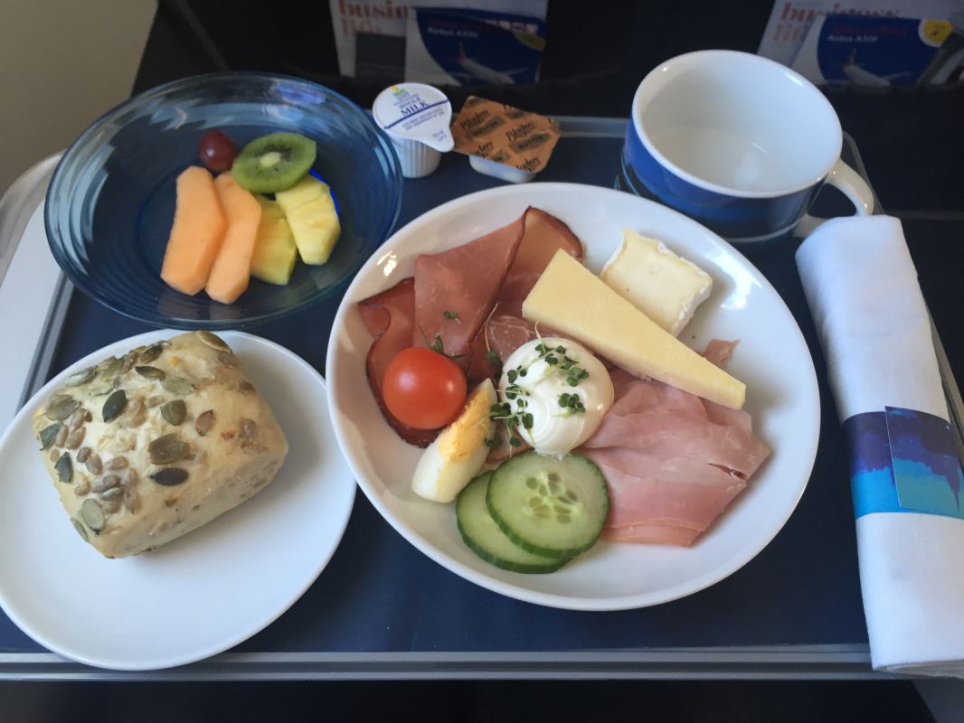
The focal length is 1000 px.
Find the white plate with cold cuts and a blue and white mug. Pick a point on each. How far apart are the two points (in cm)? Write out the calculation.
White plate with cold cuts: at (716, 318), depth ≈ 42.4 cm
Blue and white mug: at (736, 145), depth ≈ 46.9 cm
Gap across the image ≈ 8.6 cm
Depth gap = 46.9 − 42.4 = 4.5 cm
Straight-line distance = √(gap across the image² + depth gap²) = √(8.6² + 4.5²) = 9.7 cm
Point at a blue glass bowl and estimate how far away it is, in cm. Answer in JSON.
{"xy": [149, 162], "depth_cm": 47.8}
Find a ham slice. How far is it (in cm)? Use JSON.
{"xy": [671, 459], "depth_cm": 38.5}
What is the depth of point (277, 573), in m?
0.378
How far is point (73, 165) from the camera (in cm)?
46.0
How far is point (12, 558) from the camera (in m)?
0.377
